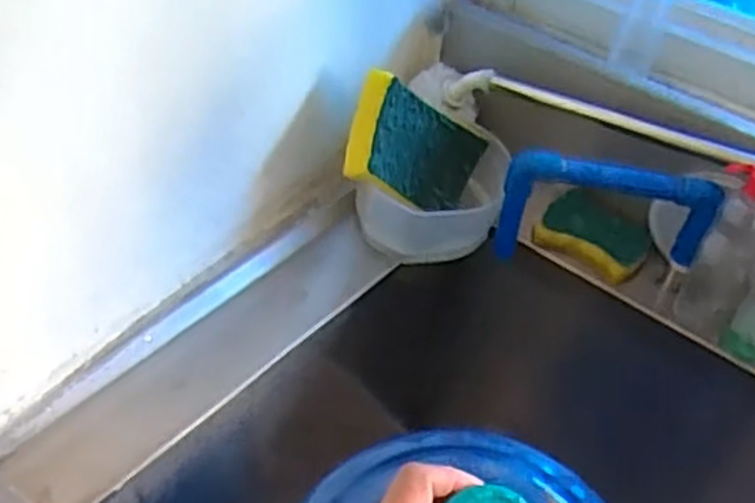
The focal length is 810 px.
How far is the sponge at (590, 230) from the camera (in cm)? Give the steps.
Endpoints: (546, 208), (645, 260)
Real span ~ 10.6 cm
Apparent span = sqrt((645 - 546)**2 + (260 - 208)**2) = 112 px
Distance = focal length * real span / apparent span = 810 * 10.6 / 112 = 76.7 cm
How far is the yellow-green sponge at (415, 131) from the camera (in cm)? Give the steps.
Endpoints: (353, 115), (475, 167)
Real span ~ 12.0 cm
Apparent span = sqrt((475 - 353)**2 + (167 - 115)**2) = 133 px
Distance = focal length * real span / apparent span = 810 * 12.0 / 133 = 73.1 cm
